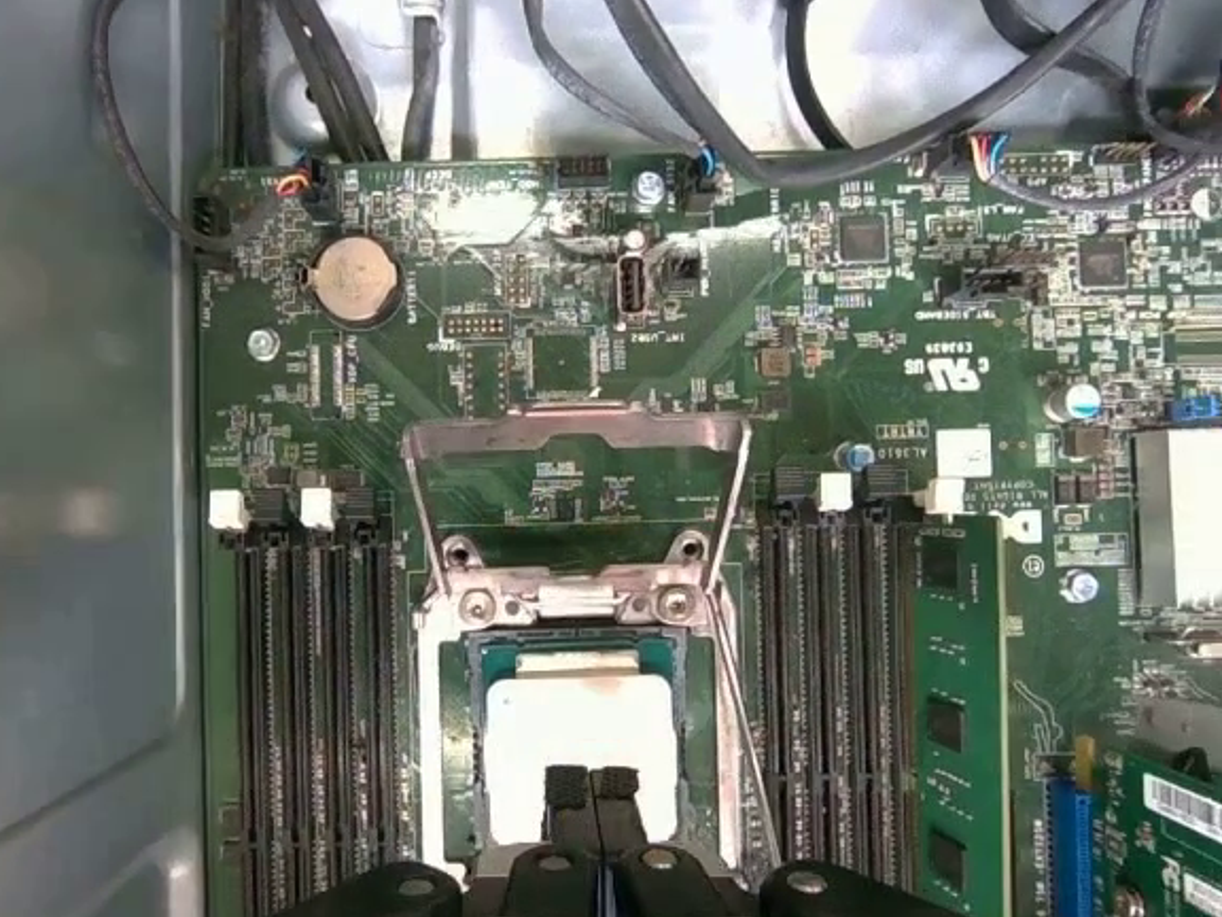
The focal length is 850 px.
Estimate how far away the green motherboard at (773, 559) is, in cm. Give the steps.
Actual size ≈ 22.4 cm
Opposite edges: (204, 559), (1138, 559)
Apparent size = 1138 - 204 = 934 px
Distance from the camera = focal length * actual size / apparent size = 850 * 22.4 / 934 = 20.4 cm
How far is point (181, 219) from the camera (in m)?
0.20
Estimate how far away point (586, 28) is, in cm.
22.0
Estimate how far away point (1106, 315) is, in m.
0.20
